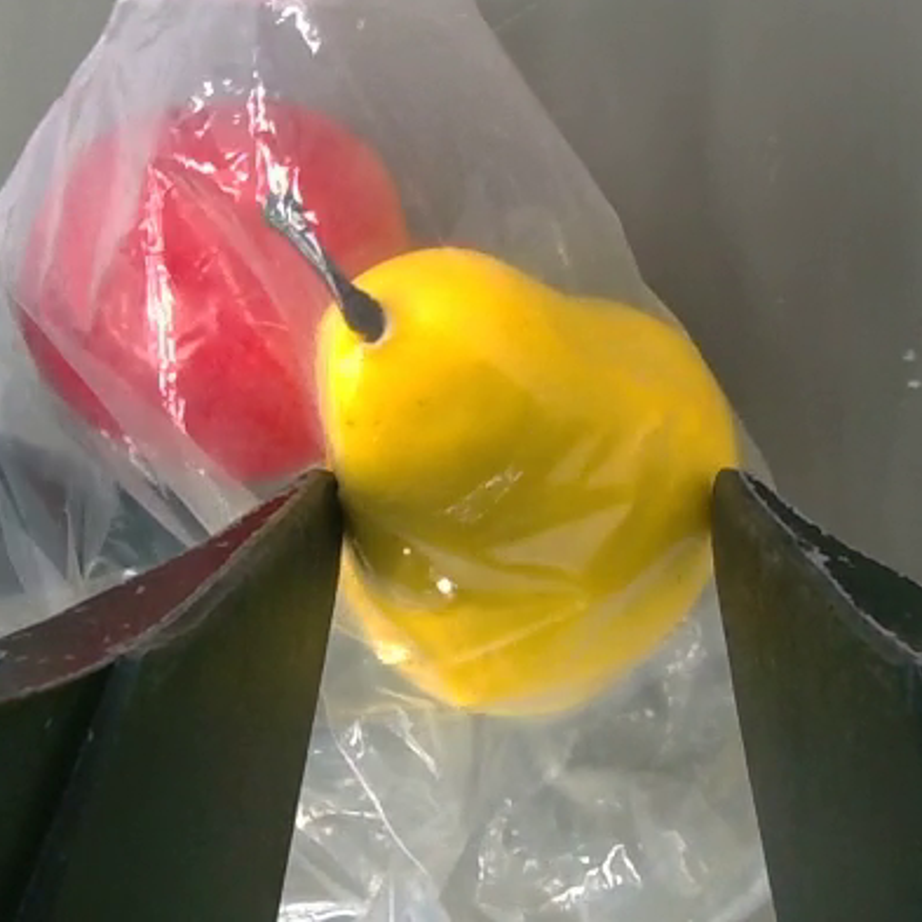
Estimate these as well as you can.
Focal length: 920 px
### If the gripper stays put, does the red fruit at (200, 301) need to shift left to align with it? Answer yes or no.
No

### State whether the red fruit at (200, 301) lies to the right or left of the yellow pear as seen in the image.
left

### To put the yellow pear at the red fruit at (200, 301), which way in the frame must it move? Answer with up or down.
up

